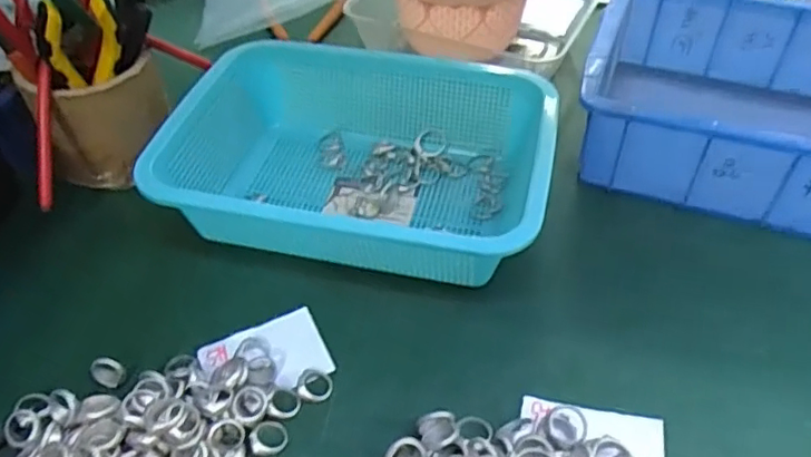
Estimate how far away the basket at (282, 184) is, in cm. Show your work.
Edge pixels: (137, 157), (543, 224)
True size ~ 30.6 cm
Size in the image = sqrt((543 - 137)**2 + (224 - 157)**2) = 411 px
Focal length ~ 650 px
Depth = focal length * true size / size in the image = 650 * 30.6 / 411 = 48.4 cm
